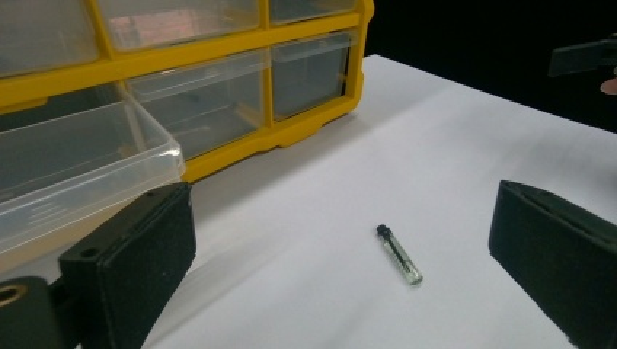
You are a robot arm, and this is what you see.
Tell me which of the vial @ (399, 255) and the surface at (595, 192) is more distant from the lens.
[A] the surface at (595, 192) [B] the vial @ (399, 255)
A
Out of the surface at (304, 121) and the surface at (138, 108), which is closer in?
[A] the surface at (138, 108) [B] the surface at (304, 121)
A
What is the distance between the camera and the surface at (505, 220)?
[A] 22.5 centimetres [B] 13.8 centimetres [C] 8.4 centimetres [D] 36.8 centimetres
C
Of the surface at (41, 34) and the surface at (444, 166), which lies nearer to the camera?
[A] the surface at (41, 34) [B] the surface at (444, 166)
A
